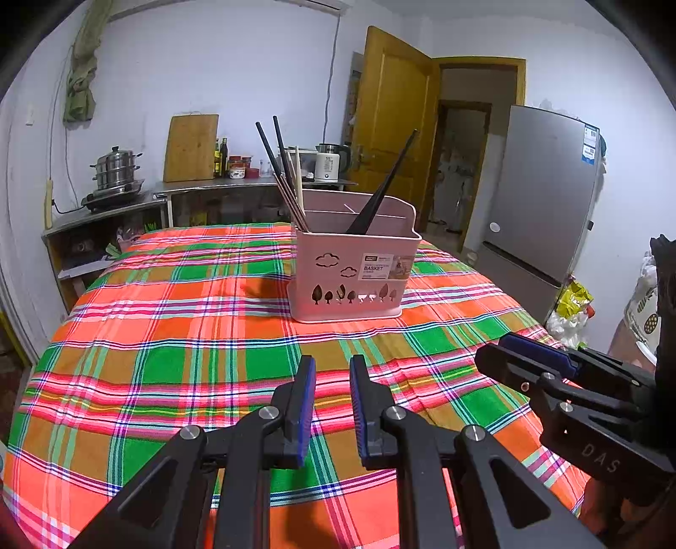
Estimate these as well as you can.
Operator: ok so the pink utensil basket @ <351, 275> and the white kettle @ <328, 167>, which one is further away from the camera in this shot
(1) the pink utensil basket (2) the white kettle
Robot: 2
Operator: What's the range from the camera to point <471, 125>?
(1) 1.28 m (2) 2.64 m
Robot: 2
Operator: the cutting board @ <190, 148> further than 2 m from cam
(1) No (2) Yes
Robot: 1
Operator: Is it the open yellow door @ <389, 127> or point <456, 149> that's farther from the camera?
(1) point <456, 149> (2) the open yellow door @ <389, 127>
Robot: 1
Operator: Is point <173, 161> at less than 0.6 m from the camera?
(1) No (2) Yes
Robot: 1
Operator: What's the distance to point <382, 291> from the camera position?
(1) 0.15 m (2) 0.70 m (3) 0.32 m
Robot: 3
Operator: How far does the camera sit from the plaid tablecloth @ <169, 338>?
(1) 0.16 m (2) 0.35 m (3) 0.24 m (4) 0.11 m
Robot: 3
